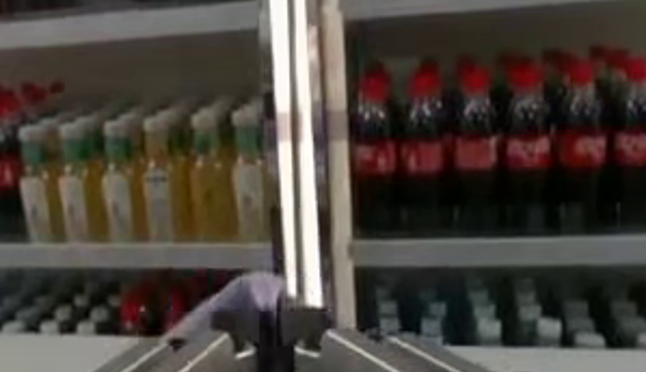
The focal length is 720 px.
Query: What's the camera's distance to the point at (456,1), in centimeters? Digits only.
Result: 100.4
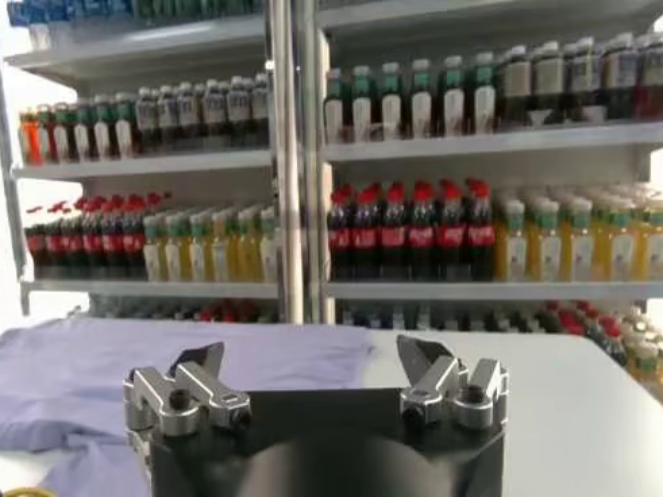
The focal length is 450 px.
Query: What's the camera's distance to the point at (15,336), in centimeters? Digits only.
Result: 50.1
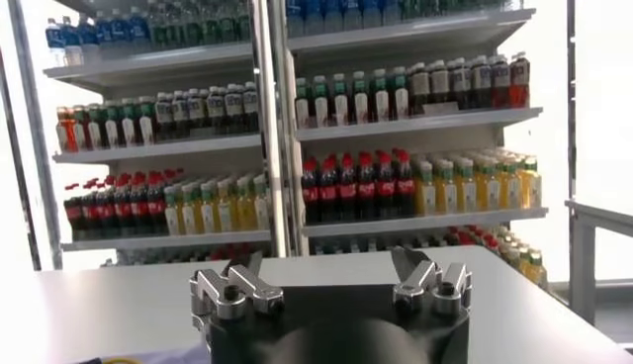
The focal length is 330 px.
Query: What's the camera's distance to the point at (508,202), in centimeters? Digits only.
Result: 115.8
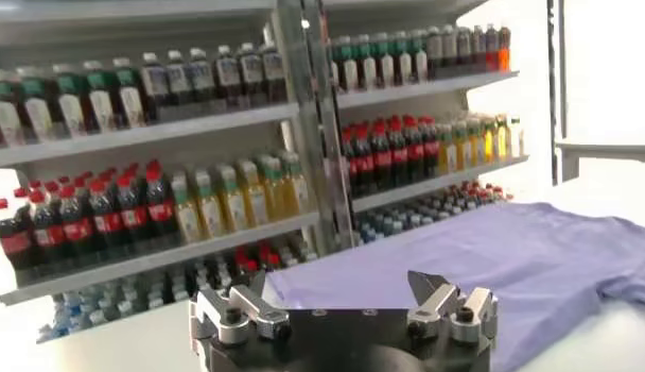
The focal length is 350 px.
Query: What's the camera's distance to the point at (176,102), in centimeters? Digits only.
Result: 104.0
